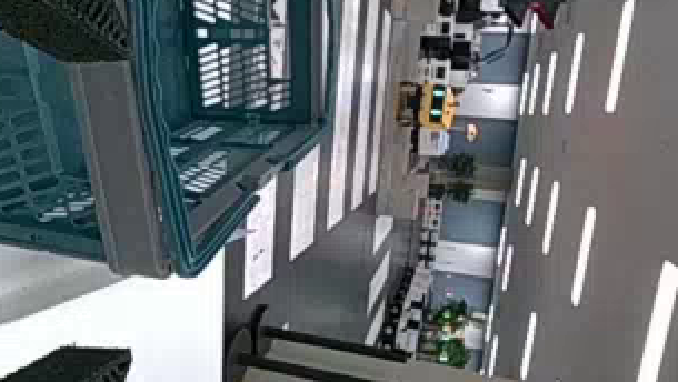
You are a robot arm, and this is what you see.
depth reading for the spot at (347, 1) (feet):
13
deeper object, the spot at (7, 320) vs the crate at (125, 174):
spot at (7, 320)
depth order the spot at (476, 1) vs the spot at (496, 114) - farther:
spot at (496, 114)
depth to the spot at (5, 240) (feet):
1
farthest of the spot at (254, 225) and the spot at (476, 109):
spot at (476, 109)
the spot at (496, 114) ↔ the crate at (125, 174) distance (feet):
45
